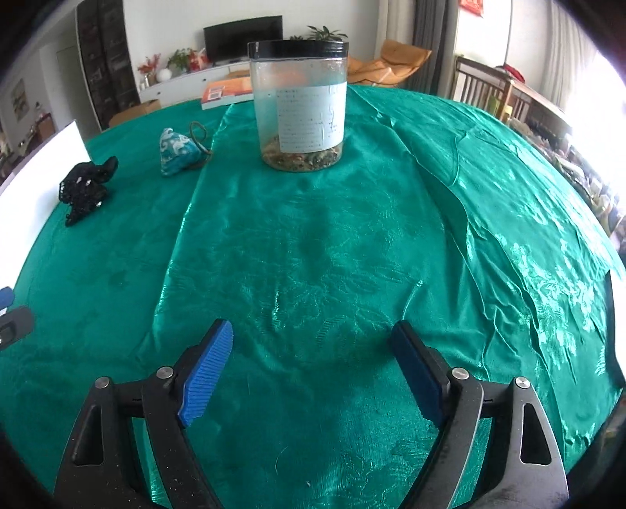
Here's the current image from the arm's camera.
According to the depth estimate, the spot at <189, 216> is 17.5 cm from the camera.
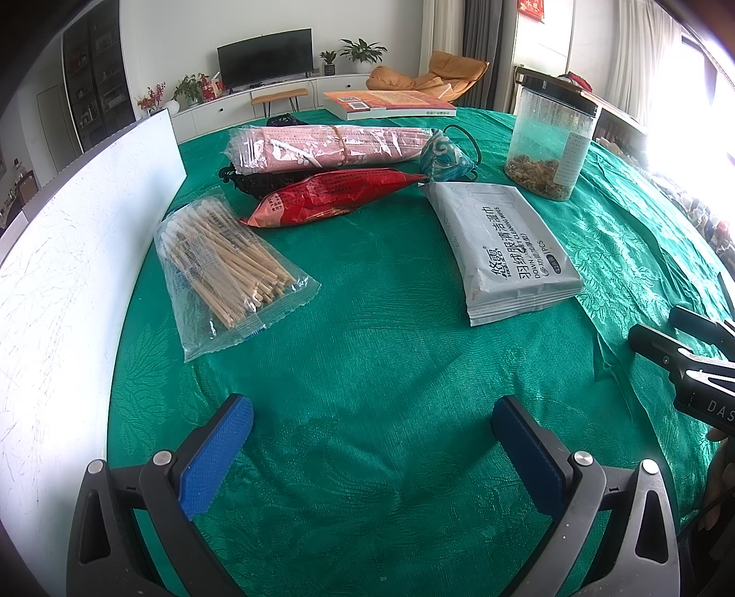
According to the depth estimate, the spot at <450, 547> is 7.6 cm from the camera.
